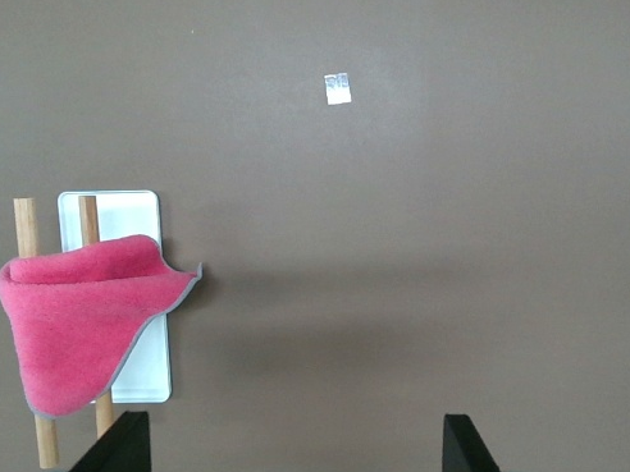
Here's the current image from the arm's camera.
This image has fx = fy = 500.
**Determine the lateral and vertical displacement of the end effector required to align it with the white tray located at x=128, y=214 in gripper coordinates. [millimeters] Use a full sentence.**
To center the white tray located at x=128, y=214 on the tool axis, the gripper moves 208 millimeters to the left and 53 millimeters up.

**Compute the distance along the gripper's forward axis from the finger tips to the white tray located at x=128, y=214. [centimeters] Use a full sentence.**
Ignoring sideways offset, the white tray located at x=128, y=214 is ahead of the fingertips along the gripper's pointing direction by 37.6 centimeters.

